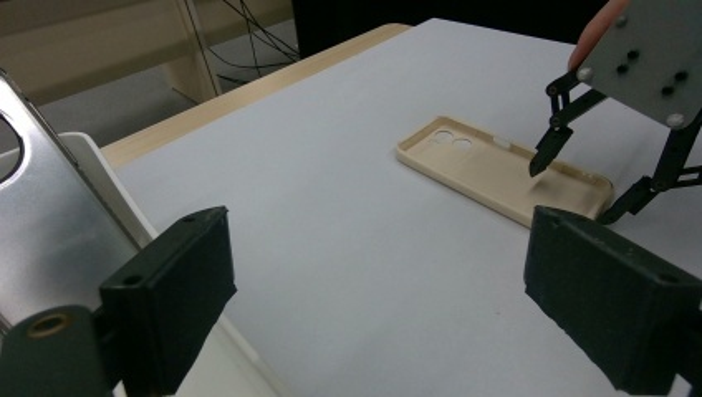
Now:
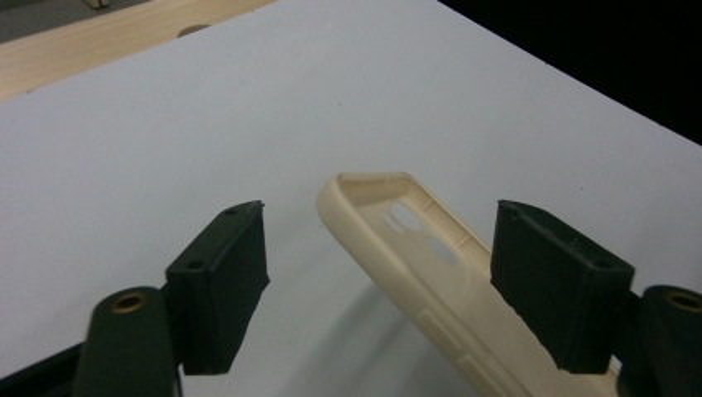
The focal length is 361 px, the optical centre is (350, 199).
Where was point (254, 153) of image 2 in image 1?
[376, 118]
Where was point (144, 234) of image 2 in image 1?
[322, 157]
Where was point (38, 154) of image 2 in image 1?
[256, 131]
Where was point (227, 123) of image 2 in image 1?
[356, 107]
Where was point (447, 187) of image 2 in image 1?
[512, 121]
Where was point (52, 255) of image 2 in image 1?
[276, 168]
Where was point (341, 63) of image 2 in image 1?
[422, 71]
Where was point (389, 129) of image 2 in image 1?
[464, 98]
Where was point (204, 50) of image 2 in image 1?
[332, 77]
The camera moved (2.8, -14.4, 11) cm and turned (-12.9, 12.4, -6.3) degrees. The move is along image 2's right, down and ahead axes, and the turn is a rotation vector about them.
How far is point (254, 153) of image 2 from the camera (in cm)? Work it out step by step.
Same point in image 1: (376, 118)
Lens distortion: small
Corrected for the turn = (376, 118) rotated by (12.9, -12.4, 6.3) degrees = (311, 25)
Shift in y = 25 - 153 = -128 px
Pixels from centre = 25 - 199 = -174 px
Depth = (focal length * move down - pixels from centre * move ahead) / shift = (361 * (-14.4) - (-174) * 11) / (-128) = (-5198.4 - (-1914)) / (-128) = -3284.4 / (-128) = 25.7 cm
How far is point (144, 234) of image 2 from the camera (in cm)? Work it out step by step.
Same point in image 1: (322, 157)
Lens distortion: small
Corrected for the turn = (322, 157) rotated by (12.9, -12.4, 6.3) degrees = (247, 59)
Shift in y = 59 - 234 = -175 px
Pixels from centre = 59 - 199 = -140 px
Depth = (focal length * move down - pixels from centre * move ahead) / shift = (361 * (-14.4) - (-140) * 11) / (-175) = (-5198.4 - (-1540)) / (-175) = -3658.4 / (-175) = 20.9 cm
